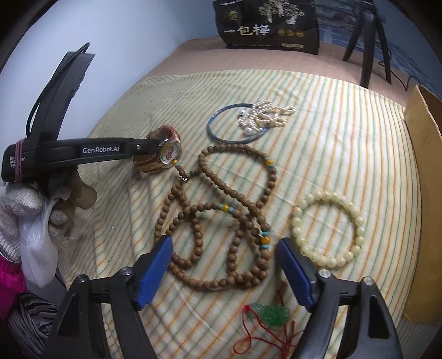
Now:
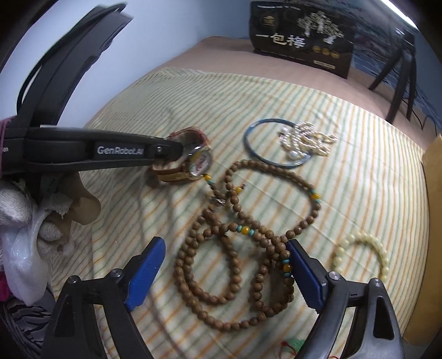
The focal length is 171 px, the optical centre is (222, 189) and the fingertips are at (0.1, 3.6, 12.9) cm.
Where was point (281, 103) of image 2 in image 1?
[244, 89]
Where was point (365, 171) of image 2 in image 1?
[328, 133]
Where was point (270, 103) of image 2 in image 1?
[234, 91]
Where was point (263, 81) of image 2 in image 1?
[229, 74]
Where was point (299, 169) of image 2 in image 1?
[254, 142]
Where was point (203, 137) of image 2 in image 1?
[172, 132]
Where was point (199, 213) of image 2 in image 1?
[169, 192]
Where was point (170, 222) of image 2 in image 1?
[149, 203]
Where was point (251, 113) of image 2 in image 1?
[216, 104]
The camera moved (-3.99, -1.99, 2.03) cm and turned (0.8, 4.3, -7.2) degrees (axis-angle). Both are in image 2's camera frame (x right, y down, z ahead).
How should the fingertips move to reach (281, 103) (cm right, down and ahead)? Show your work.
Match in image 1: (244, 89)
Lens distortion: too large to triangulate
Depth: about 16.6 cm
Right of the camera: about 6.7 cm
Down from the camera: about -9.7 cm
Offset = (right, down, depth) - fingertips = (6.7, -9.7, 16.6) - (0.1, 3.6, 12.9) = (6.6, -13.3, 3.7) cm
Would closing now pinch that exact spot? no
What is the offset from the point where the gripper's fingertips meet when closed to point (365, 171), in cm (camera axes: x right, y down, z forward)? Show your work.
Match in image 1: (328, 133)
Lens distortion: too large to triangulate
Depth: about 11.5 cm
Right of the camera: about 13.2 cm
Down from the camera: about -1.7 cm
Offset = (right, down, depth) - fingertips = (13.2, -1.7, 11.5) - (0.1, 3.6, 12.9) = (13.1, -5.3, -1.4) cm
Would closing now pinch that exact spot? no
